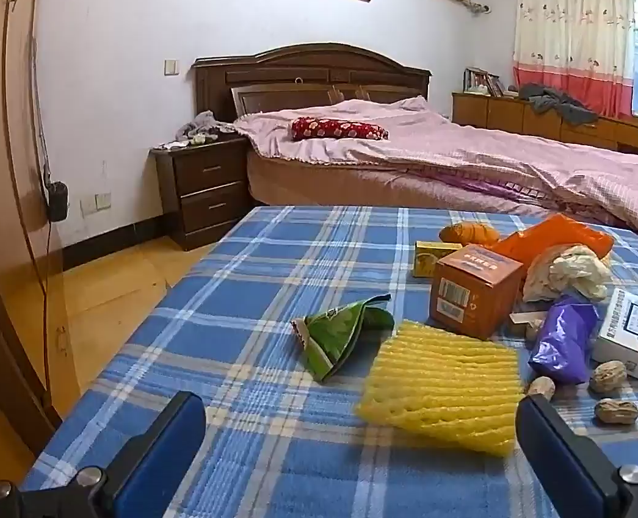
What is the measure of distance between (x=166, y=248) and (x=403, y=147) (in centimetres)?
129.1

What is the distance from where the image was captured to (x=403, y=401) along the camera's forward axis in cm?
15.1

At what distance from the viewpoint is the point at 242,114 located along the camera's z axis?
2012 mm

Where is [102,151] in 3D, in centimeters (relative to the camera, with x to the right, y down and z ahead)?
(-115.3, -57.9, 169.1)

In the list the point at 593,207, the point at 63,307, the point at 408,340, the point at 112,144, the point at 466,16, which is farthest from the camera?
the point at 466,16

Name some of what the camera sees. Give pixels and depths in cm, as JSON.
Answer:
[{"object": "yellow foam", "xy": [441, 392], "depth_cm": 15.5}]

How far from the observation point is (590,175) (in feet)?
2.509

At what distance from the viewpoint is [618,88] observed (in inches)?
88.25

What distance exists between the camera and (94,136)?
1637 millimetres

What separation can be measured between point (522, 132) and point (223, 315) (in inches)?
136.40

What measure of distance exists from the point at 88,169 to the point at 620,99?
3.953m

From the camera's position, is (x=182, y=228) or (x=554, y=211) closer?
(x=554, y=211)

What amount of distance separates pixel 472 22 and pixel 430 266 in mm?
4176

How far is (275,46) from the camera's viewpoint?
2.109 m

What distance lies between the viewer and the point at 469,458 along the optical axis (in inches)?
5.61

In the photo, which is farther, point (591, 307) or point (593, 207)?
point (593, 207)

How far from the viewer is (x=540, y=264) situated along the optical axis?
25.1cm

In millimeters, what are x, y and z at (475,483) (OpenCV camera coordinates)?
(65, 96, 129)
